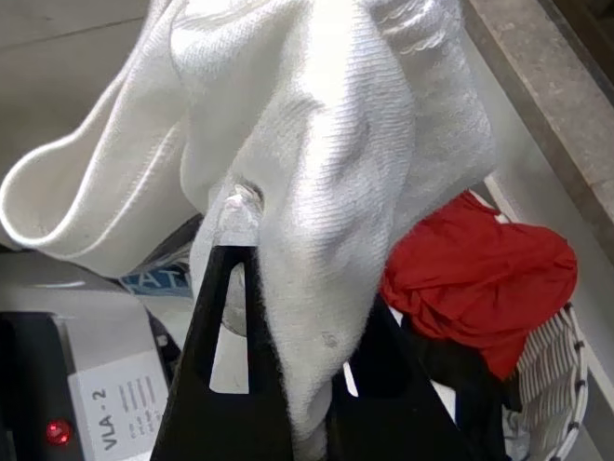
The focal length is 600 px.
The spot at pixel column 573, row 31 further away than the basket at pixel column 545, row 402?
[a] Yes [b] No
a
The spot at pixel column 425, row 332 and the spot at pixel column 33, row 135: which of them is farther from the lens?
[a] the spot at pixel column 33, row 135 [b] the spot at pixel column 425, row 332
a
The spot at pixel column 613, row 288 is it farther from camera than the spot at pixel column 88, row 419?
[a] Yes [b] No
a
how far away is the red cloth at pixel column 481, row 277 from the camera in this shot
[a] 58.7 cm [b] 27.7 cm [c] 124.1 cm
a
The spot at pixel column 46, row 56 — depth?
[a] 118.8 cm [b] 170.5 cm
a
Has the spot at pixel column 535, row 388 got more than 160 cm of space between it and the camera?
[a] Yes [b] No
b
Next, the distance between the spot at pixel column 613, row 288 and the red cloth at pixel column 481, row 277.
[a] 15.5 cm [b] 30.5 cm
b
